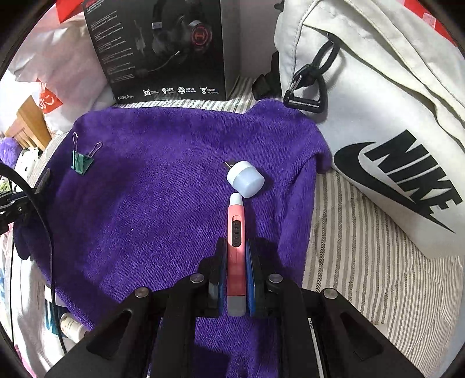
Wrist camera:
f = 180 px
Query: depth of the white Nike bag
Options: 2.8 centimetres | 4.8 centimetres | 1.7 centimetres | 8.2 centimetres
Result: 8.2 centimetres
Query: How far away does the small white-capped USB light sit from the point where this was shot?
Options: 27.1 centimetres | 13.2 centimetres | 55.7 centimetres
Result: 13.2 centimetres
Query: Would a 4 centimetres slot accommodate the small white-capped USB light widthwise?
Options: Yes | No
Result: Yes
